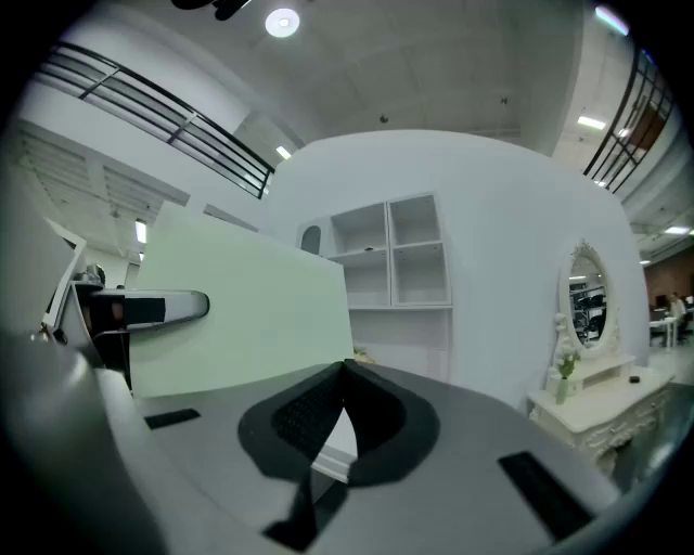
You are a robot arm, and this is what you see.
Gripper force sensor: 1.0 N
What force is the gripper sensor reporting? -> The gripper force sensor reports 1.0 N.
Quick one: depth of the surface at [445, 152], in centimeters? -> 107.0
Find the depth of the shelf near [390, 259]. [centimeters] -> 83.0
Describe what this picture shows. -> A fisheye view past a gripper shows a large indoor space with a pale upright panel, a wall-mounted shelf unit, and an ornate dressing table with an oval mirror.
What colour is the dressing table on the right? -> The dressing table is white or cream.
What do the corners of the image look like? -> The corners are black, as the wide-angle lens gives a rounded view.
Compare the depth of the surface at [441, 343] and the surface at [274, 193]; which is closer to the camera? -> surface at [441, 343]
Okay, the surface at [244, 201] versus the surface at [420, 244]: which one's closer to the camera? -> surface at [420, 244]
